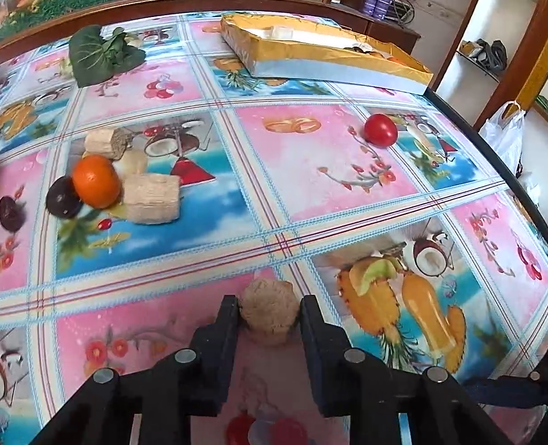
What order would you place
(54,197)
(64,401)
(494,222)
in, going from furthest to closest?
(494,222) → (54,197) → (64,401)

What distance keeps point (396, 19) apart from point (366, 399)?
174.7 centimetres

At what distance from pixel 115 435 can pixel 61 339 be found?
0.085 m

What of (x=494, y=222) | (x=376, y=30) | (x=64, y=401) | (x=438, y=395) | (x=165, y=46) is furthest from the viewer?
(x=376, y=30)

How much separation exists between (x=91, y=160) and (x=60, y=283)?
73mm

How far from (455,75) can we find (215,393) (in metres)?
1.489

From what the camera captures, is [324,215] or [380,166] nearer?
[324,215]

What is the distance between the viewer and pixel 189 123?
0.209m

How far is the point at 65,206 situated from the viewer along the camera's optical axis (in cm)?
13.1

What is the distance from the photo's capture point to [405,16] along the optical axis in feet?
3.732

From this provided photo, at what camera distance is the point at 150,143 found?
0.189 m

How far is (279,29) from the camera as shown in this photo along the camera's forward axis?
34.9 centimetres

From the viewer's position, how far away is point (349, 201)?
0.187 meters

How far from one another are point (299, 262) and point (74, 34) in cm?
35.6

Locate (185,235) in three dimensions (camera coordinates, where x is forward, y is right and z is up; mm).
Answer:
(149, -49, -7)

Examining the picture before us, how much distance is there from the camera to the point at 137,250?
0.138m

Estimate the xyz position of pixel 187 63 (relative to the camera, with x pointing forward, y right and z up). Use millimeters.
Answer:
(284, -105, 195)

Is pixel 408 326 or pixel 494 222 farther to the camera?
pixel 494 222

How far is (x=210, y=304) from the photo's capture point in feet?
0.423

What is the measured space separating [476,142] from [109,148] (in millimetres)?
442

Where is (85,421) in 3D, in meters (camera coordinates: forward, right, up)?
(0.045, -0.049, -0.052)

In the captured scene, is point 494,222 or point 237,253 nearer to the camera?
point 237,253

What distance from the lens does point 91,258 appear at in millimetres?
129
